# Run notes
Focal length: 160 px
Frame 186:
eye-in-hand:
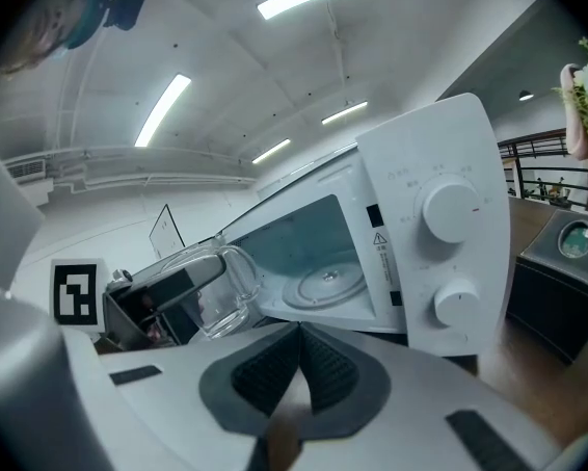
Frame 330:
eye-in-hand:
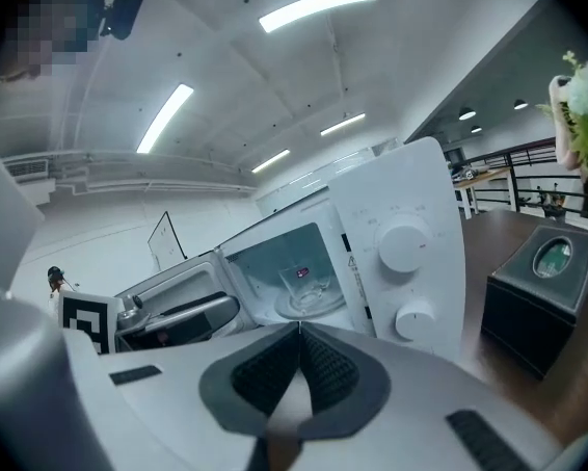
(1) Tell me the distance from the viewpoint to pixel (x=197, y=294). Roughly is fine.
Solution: 32 cm
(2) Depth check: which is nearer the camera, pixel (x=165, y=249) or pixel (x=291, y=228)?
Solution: Pixel (x=291, y=228)
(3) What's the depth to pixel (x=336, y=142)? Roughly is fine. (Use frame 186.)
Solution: 456 cm
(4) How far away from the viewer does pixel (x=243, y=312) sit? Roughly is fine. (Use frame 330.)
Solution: 38 cm
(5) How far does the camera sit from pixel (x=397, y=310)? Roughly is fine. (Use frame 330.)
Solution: 13 cm
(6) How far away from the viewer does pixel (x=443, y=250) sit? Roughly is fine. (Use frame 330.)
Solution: 9 cm
